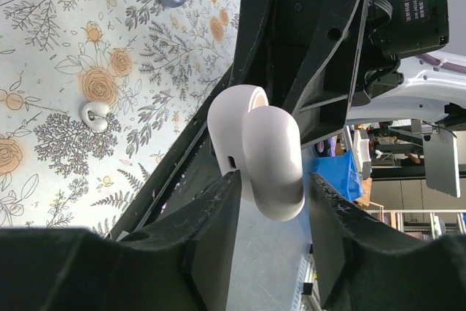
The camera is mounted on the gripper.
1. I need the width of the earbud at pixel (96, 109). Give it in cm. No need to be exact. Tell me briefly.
I'd say 2 centimeters.
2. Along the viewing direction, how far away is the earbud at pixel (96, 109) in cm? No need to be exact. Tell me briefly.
Its depth is about 30 centimeters.
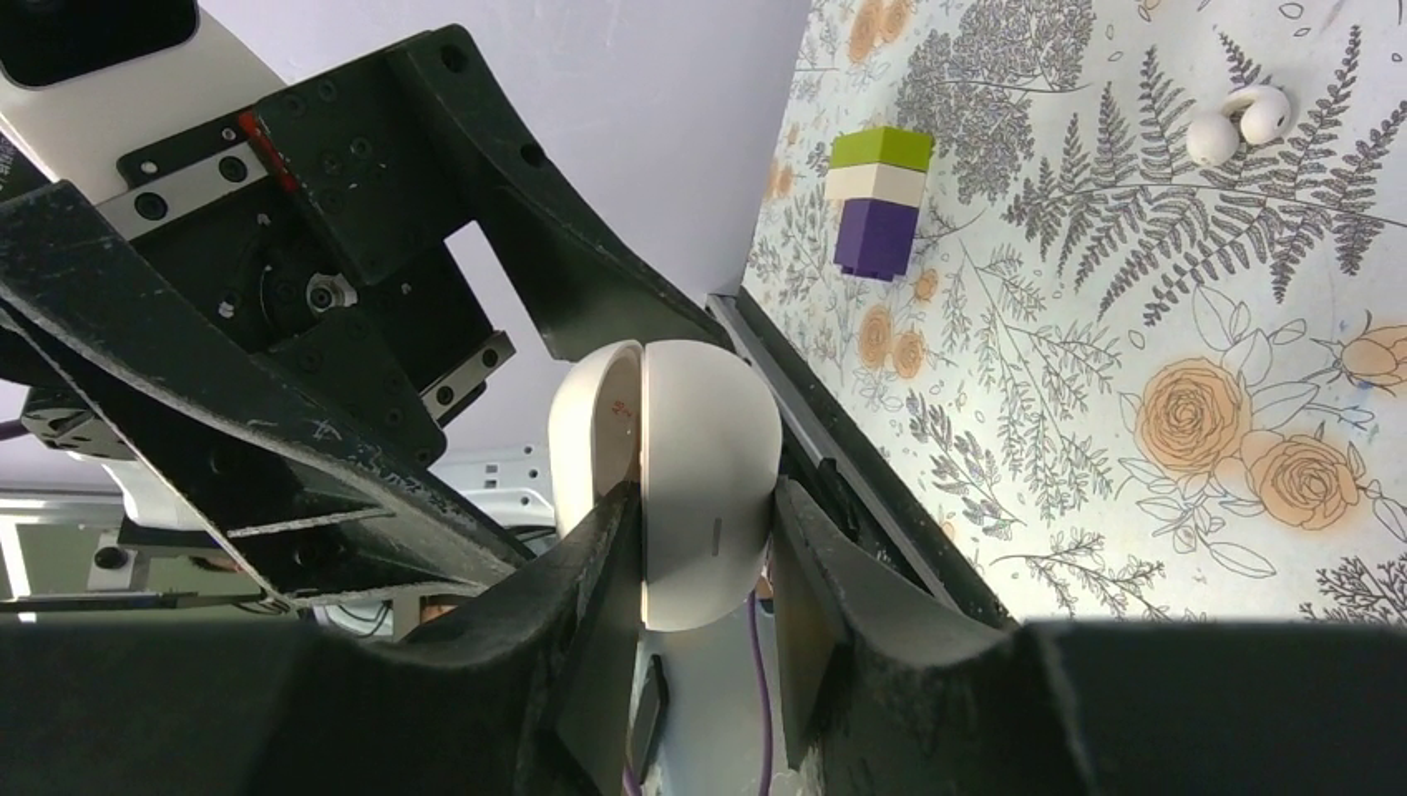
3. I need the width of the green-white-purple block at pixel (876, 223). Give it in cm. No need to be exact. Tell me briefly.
I'd say 4 centimeters.
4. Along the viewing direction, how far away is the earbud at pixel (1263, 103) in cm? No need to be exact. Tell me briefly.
Its depth is about 22 centimeters.
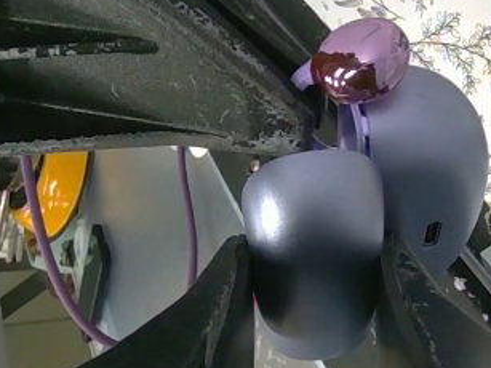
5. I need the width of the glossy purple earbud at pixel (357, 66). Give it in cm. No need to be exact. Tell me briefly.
I'd say 2 centimeters.
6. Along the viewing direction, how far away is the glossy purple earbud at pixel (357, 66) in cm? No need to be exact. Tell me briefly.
Its depth is about 12 centimeters.
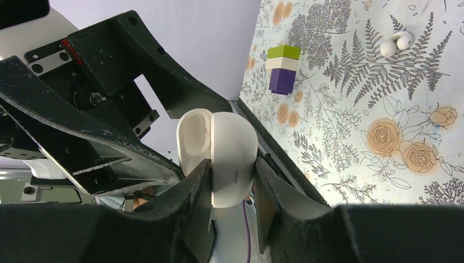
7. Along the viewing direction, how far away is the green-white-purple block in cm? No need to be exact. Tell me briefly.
Its depth is about 41 centimeters.
